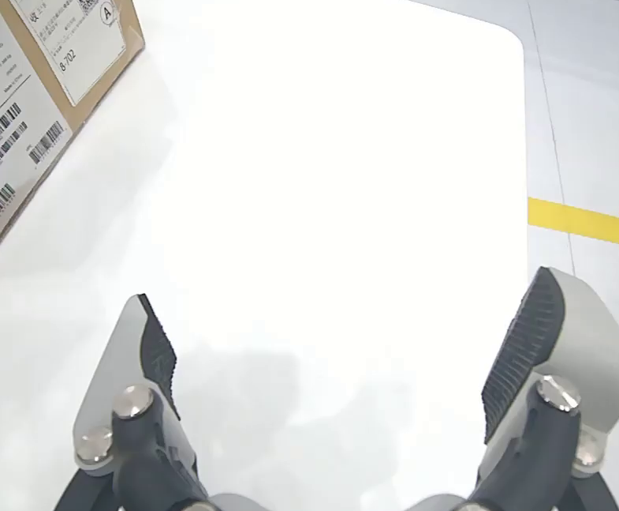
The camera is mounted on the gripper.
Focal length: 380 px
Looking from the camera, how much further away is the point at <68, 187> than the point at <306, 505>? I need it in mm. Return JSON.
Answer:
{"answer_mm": 77}
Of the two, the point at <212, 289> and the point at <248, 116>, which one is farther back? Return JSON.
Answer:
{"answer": "point at <248, 116>"}
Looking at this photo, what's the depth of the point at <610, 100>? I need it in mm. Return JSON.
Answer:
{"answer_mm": 1280}
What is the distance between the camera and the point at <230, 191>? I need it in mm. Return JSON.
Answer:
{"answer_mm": 278}
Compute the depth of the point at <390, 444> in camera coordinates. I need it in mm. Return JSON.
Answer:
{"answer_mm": 210}
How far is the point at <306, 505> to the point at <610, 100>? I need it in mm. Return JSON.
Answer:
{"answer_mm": 1722}
